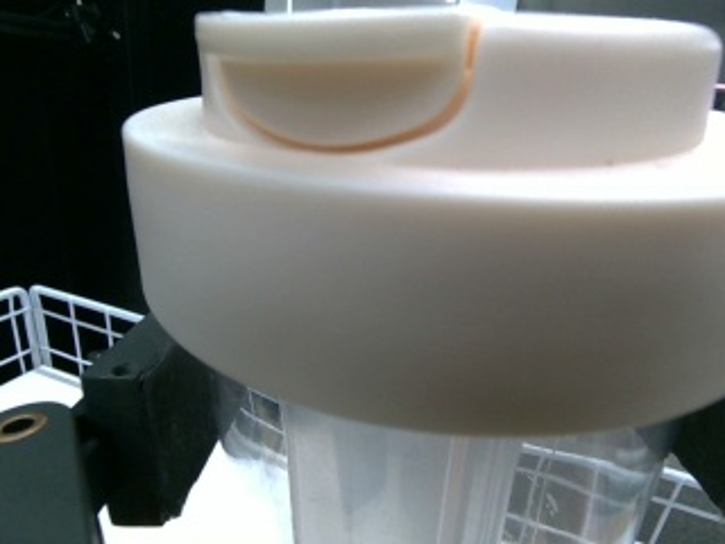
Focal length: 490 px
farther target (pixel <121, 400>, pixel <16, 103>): pixel <16, 103>
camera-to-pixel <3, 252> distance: 110.4 cm
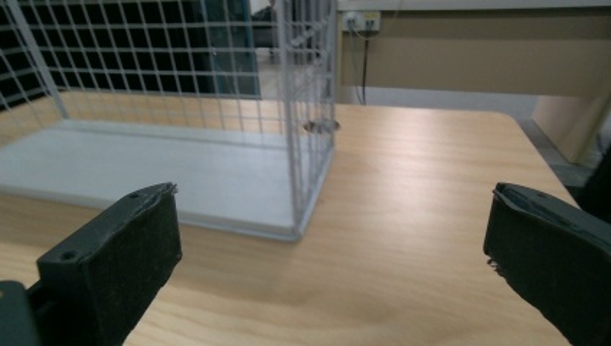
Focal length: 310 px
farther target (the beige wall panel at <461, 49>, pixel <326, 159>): the beige wall panel at <461, 49>
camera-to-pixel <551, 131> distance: 160.7 cm
